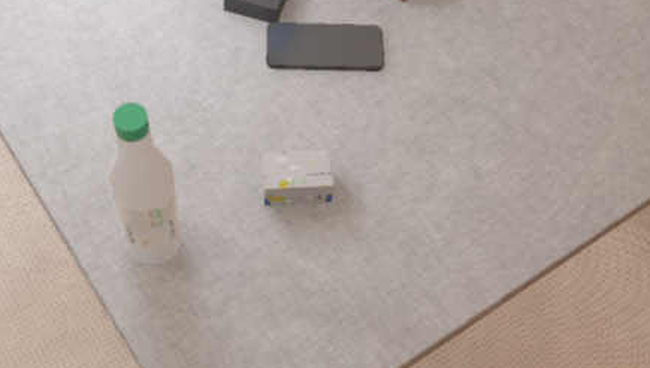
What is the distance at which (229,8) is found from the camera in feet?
3.673

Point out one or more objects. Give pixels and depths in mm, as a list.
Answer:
- bottle (144, 189): 819 mm
- phone (325, 47): 1099 mm

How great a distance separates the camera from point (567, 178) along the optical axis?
1.039 metres

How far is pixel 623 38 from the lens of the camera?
3.779ft

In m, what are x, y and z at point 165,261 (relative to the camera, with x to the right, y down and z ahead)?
(-0.169, 0.082, 0.948)

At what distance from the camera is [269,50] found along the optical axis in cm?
109.1

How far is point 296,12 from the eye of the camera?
1.135m

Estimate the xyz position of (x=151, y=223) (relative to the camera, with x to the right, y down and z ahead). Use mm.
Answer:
(-168, 39, 869)

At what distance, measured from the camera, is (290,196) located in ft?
3.204

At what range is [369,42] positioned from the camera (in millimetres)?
1108

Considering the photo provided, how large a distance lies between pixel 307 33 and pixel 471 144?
0.799 ft

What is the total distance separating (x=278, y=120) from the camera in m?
1.050
